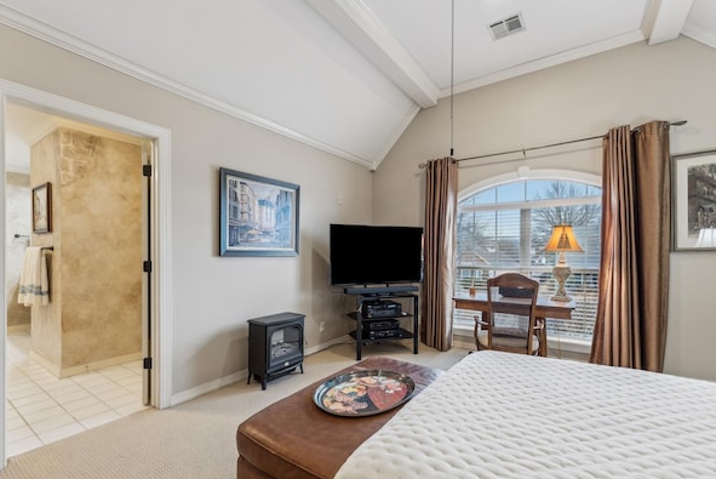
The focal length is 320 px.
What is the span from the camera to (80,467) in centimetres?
187

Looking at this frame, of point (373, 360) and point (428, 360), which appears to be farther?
point (428, 360)

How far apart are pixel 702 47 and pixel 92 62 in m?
5.02

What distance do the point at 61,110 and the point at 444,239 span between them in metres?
3.68

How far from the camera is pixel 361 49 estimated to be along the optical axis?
329 centimetres

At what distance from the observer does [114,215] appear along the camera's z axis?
371cm

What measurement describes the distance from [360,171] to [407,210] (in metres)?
0.91

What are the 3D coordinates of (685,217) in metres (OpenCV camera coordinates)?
(3.00, -0.20, 2.91)

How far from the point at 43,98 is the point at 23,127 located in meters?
2.33

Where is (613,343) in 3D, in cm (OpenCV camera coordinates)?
(245, 100, 303)

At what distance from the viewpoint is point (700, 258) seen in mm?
2855

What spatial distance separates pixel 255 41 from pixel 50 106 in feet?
4.94

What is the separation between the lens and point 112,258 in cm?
369

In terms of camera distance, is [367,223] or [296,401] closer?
[296,401]

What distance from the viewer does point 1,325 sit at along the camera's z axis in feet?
6.17

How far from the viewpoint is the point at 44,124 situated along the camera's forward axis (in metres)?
3.47

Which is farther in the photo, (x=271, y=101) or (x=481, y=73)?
(x=481, y=73)

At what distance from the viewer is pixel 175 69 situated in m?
2.62

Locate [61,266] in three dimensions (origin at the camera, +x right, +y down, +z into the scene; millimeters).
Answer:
(-2993, 275, 3320)

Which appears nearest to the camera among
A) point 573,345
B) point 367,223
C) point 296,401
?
point 296,401

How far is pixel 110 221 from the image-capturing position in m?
3.68

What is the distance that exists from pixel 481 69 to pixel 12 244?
23.9 feet

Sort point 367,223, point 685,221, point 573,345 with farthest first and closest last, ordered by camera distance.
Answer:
point 367,223 → point 573,345 → point 685,221
